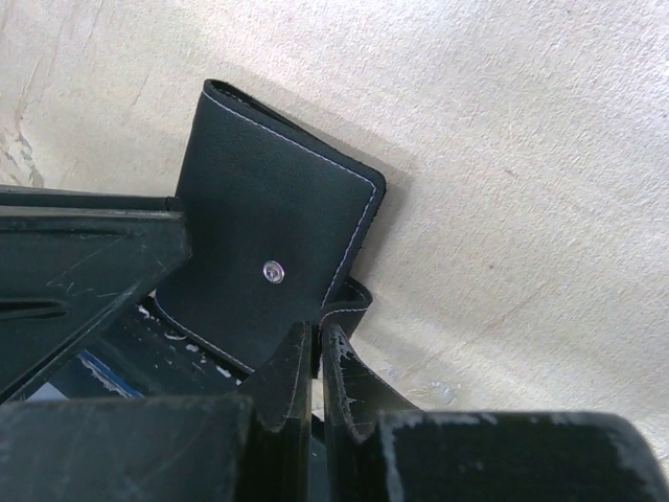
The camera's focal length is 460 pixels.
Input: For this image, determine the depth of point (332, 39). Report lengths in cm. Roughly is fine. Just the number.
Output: 15
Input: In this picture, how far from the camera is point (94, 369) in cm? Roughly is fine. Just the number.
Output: 26
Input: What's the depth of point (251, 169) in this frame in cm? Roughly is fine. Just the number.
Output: 16
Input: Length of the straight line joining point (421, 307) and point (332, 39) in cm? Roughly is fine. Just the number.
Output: 10
